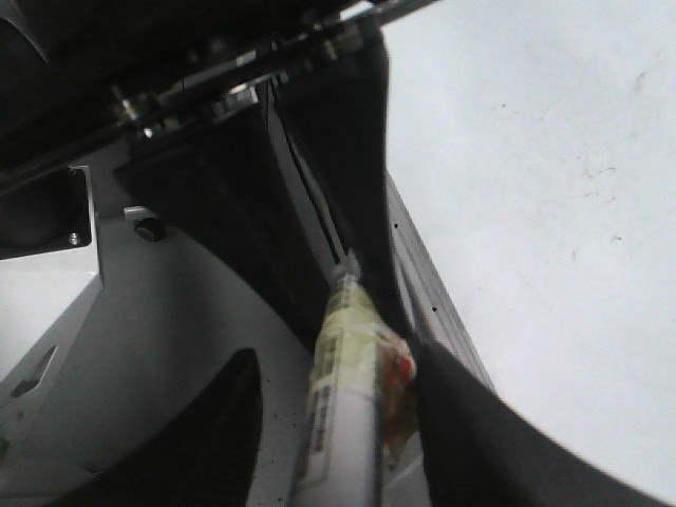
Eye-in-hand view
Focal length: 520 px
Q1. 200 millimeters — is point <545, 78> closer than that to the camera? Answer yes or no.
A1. no

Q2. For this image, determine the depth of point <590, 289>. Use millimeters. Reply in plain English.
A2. I'd estimate 269 millimeters.

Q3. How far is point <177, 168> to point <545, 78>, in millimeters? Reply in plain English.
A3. roughly 273 millimeters

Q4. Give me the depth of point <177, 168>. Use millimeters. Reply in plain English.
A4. Somewhere near 116 millimeters.

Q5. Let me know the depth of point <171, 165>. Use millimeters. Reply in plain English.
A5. 115 millimeters.

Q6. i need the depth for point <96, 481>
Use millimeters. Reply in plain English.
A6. It's roughly 67 millimeters from the lens.

